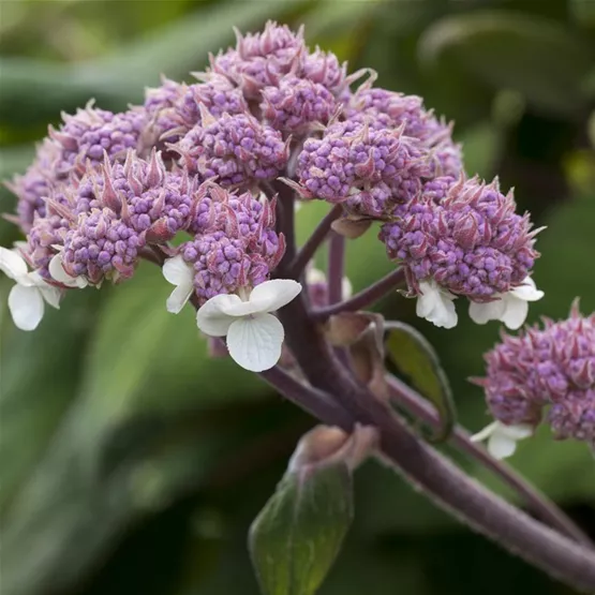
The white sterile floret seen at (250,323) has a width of 2.2 centimetres.
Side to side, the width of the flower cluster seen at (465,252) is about 3.6 centimetres.
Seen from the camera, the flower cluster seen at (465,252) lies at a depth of 32.2 centimetres.
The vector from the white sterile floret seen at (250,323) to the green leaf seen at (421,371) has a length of 8.6 centimetres.
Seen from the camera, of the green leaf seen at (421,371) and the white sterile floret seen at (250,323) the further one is the green leaf.
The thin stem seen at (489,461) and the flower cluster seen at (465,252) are 10.2 centimetres apart.
